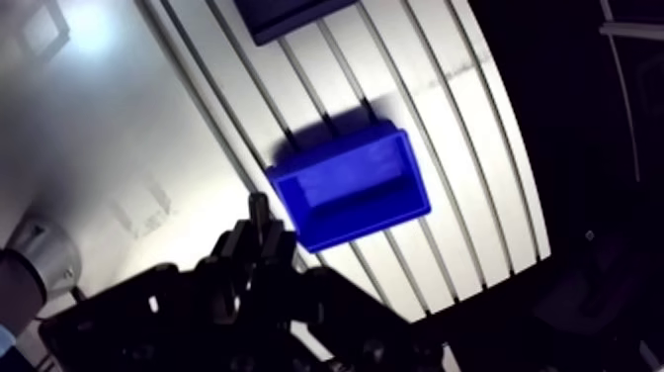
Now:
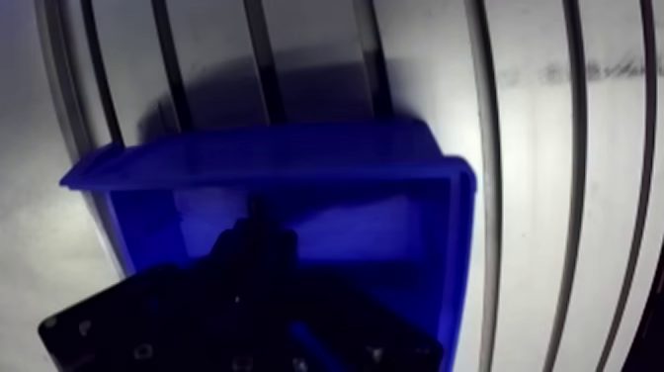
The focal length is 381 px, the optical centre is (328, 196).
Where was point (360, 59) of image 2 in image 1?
[359, 104]
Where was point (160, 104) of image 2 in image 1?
[283, 144]
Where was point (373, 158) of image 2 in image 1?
[378, 136]
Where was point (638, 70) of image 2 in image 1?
[470, 66]
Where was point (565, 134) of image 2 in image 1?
[445, 104]
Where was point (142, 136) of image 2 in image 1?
[276, 161]
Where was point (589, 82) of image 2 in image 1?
[449, 81]
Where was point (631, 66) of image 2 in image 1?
[465, 66]
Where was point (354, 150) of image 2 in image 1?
[371, 136]
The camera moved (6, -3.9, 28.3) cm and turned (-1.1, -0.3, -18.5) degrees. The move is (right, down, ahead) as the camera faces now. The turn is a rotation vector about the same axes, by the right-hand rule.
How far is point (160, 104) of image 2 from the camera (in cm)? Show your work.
Match in image 1: (283, 144)
Lens distortion: too large to triangulate
Estimated depth ~ 18.3 cm
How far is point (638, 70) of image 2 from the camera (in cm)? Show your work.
Match in image 1: (470, 66)
Lens distortion: too large to triangulate
Estimated depth ~ 13.8 cm
